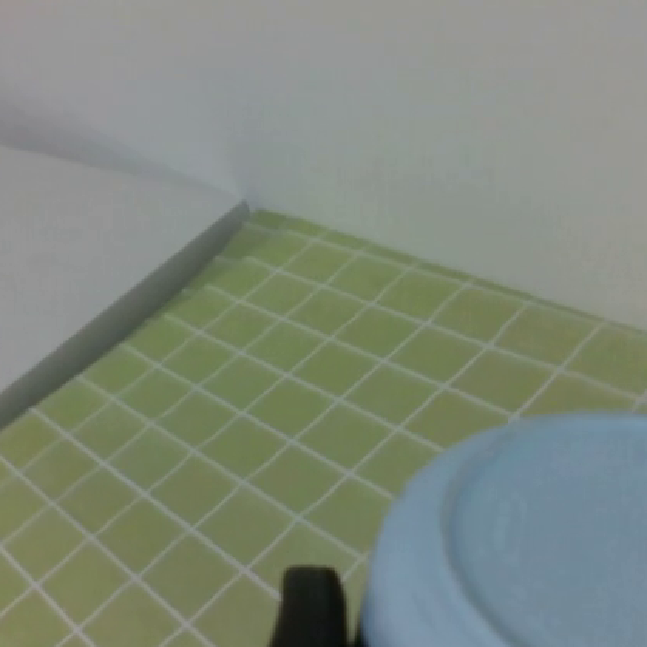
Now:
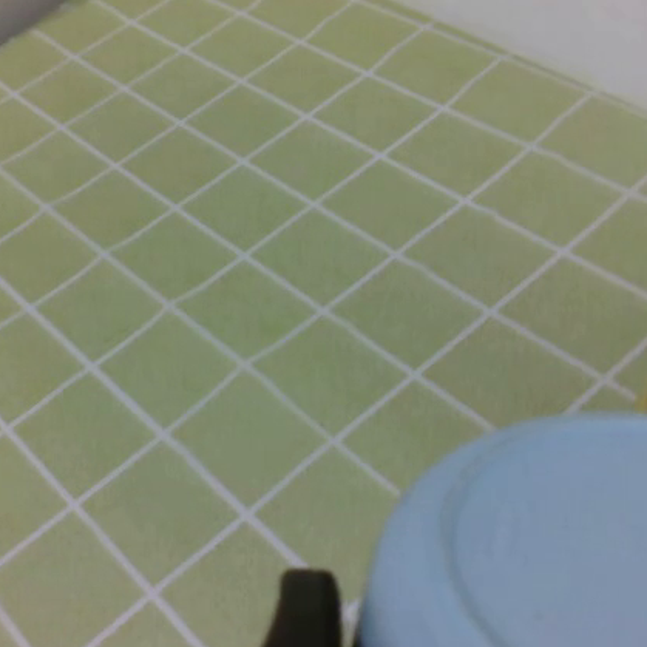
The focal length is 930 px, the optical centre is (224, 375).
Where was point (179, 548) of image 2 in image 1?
out of view
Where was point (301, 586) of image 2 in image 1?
on the gripper
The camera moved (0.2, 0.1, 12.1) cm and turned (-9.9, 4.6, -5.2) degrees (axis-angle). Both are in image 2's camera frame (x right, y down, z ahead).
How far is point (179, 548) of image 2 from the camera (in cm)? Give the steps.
In image 1: out of view, so can't triangulate
Depth by eye: about 30.9 cm
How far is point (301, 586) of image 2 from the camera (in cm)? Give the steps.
In image 1: it moves with the camera, so can't triangulate
Depth by eye: about 10.8 cm
